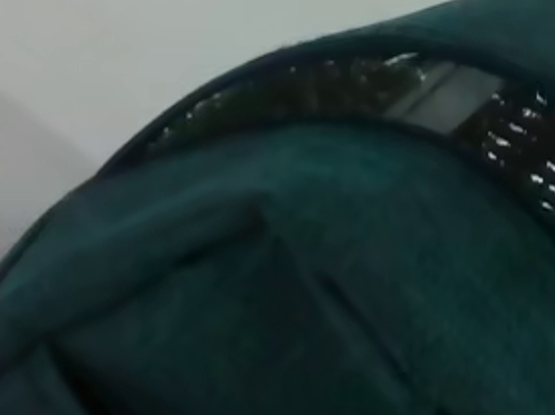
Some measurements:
At what distance from the camera does the surface at (191, 29) appear in inches? Answer: 15.3 in
how far away is the surface at (177, 31) from the camera in this shot
(in inches) Answer: 15.1 in
Tell me how far into the scene the surface at (84, 3) sits, measured from the camera. (in inches) Answer: 14.5 in
The surface at (116, 126): less than 9.3 in from camera? Yes or no? Answer: no
Please give distance of the surface at (122, 19) from the surface at (51, 102). (in inches) Answer: 1.6 in
the surface at (51, 102) further than 6 in from cam
Yes or no? Answer: yes
